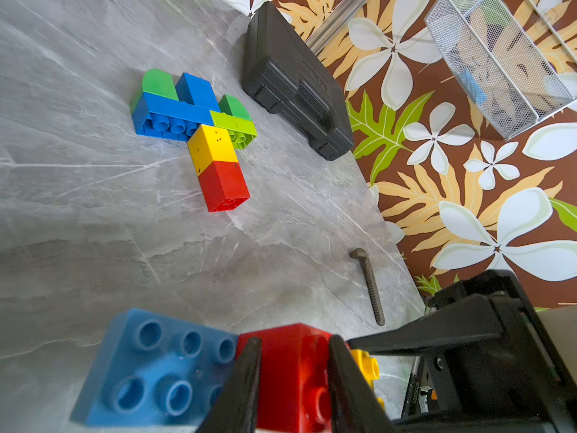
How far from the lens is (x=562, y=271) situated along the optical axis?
485 millimetres

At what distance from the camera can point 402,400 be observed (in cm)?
37.5

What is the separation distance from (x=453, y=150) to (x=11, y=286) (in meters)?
0.706

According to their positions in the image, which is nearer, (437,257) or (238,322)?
(238,322)

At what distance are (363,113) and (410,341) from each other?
0.648m

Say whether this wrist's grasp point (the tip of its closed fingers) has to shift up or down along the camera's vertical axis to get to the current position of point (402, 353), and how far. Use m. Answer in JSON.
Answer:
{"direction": "down", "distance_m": 0.025}

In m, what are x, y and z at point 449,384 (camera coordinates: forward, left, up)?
(0.152, -0.101, -0.099)

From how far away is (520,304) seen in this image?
0.131 m

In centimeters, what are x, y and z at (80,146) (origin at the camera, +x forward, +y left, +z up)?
(18.6, 15.7, 5.0)

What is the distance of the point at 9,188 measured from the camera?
5.90 inches

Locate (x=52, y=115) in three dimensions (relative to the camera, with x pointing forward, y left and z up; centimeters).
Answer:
(18.0, 17.3, 7.0)

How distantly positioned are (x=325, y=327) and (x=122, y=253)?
23.9 centimetres

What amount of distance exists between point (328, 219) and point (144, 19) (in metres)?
0.350

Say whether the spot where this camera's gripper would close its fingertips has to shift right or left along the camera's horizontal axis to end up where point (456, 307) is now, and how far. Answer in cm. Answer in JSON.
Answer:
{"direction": "right", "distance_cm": 9.0}

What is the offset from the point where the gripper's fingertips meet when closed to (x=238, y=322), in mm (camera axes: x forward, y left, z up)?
(130, 48, -42)

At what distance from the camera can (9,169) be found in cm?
15.3

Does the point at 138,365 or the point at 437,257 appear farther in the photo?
the point at 437,257

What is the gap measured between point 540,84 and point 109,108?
70.1 cm

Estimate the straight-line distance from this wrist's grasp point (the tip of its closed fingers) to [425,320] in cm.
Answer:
8.2

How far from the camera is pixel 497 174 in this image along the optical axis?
518mm

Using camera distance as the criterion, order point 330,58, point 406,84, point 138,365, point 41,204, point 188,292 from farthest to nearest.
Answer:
1. point 330,58
2. point 406,84
3. point 188,292
4. point 41,204
5. point 138,365

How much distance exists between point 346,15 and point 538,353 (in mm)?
757

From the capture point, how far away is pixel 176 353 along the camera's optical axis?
0.088 meters

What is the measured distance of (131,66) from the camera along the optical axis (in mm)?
246

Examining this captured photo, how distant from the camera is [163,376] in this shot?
0.084 meters

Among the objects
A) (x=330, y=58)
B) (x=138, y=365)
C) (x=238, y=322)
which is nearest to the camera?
(x=138, y=365)

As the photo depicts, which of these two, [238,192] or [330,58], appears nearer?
[238,192]
